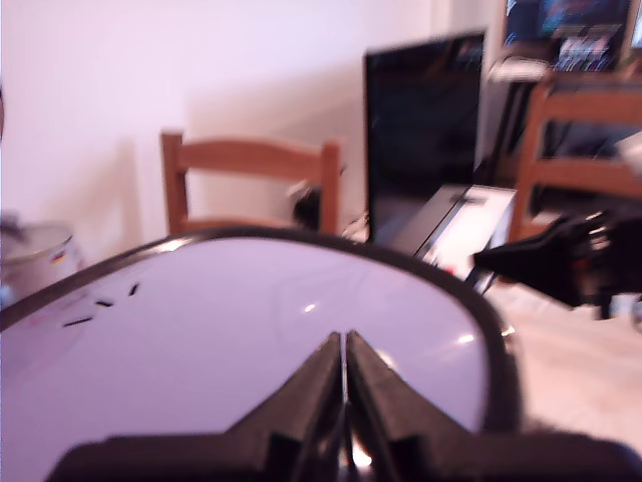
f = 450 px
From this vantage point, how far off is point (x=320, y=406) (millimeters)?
90 mm, roughly.
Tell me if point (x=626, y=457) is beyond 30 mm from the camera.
yes
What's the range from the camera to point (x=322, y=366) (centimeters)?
Looks like 10.7 cm.
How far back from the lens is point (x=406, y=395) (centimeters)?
That's 9.3 cm.
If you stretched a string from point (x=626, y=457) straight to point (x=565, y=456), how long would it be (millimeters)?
Somewhere around 7 mm.
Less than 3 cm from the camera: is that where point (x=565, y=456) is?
no
